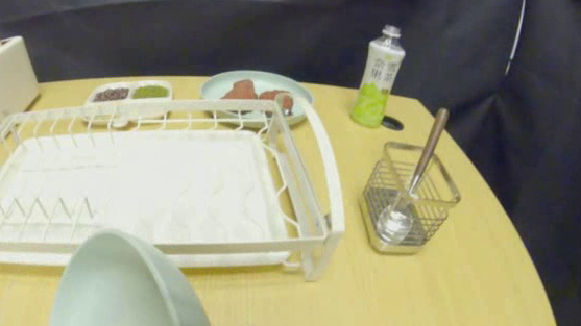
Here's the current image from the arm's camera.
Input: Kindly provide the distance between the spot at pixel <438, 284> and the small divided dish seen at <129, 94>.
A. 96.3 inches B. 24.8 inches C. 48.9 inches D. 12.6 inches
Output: B
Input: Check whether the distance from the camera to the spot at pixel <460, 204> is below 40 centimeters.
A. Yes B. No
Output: B
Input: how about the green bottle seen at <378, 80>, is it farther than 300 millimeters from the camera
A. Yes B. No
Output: A
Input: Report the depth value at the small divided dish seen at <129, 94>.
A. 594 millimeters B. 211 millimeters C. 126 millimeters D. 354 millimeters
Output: A
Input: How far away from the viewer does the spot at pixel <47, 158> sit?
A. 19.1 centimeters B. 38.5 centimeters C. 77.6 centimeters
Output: B
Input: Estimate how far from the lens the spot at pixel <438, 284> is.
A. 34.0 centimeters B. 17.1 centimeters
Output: A
